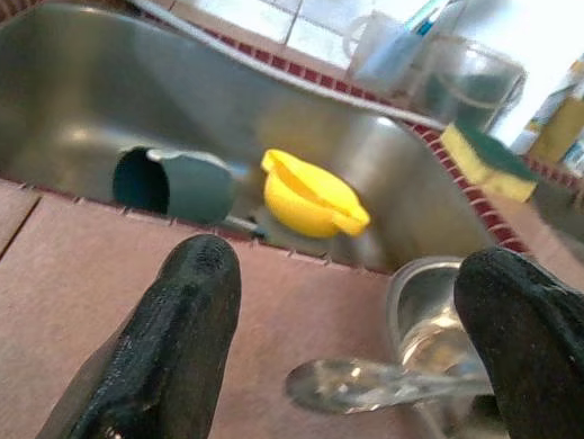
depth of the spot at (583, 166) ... 26 inches
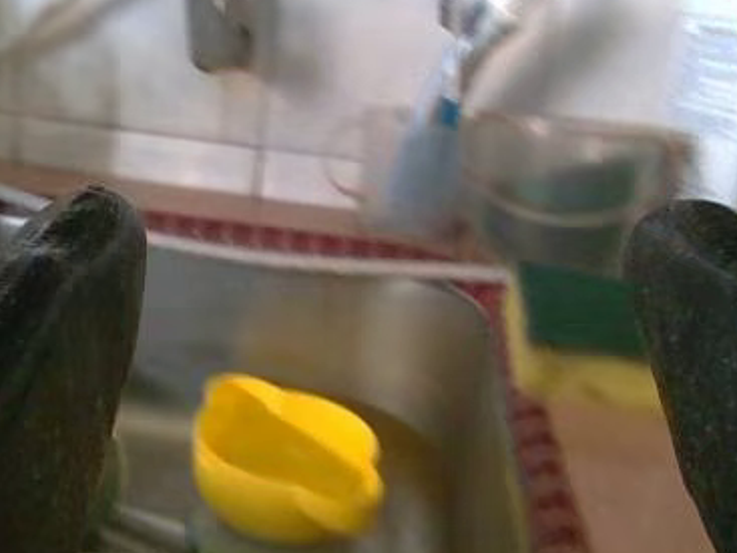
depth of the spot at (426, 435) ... 20 inches
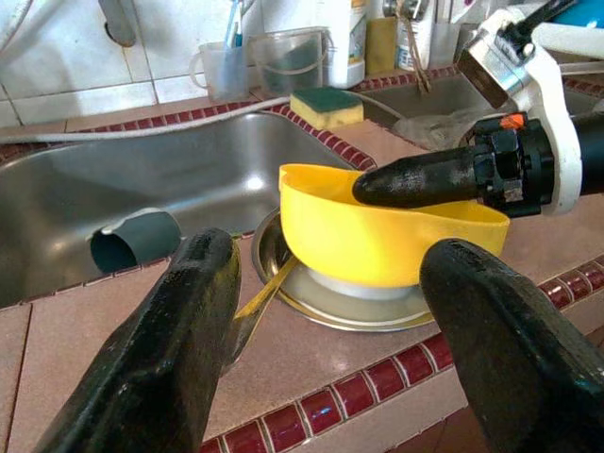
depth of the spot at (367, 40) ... 28 inches
